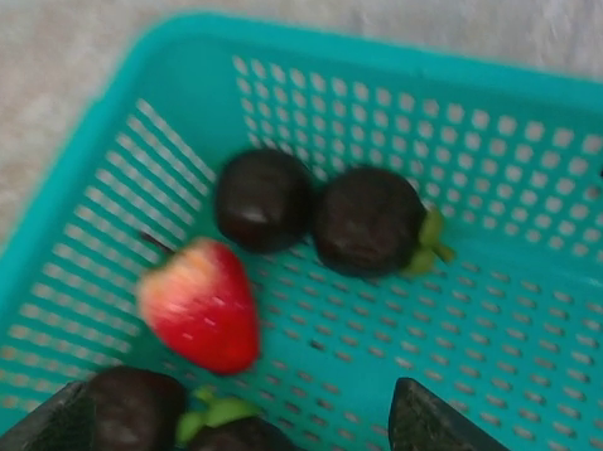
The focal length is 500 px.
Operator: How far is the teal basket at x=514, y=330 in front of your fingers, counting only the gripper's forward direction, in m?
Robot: 0.133 m.
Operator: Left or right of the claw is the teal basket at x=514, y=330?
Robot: Right.
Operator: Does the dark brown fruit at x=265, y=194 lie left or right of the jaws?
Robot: Right.
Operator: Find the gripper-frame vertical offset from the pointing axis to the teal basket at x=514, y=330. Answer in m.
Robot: 0.084 m down.
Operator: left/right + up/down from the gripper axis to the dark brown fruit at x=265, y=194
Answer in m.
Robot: 0.013 m right / 0.025 m down.
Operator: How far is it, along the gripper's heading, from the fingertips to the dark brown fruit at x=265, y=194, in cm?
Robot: 16.9 cm.
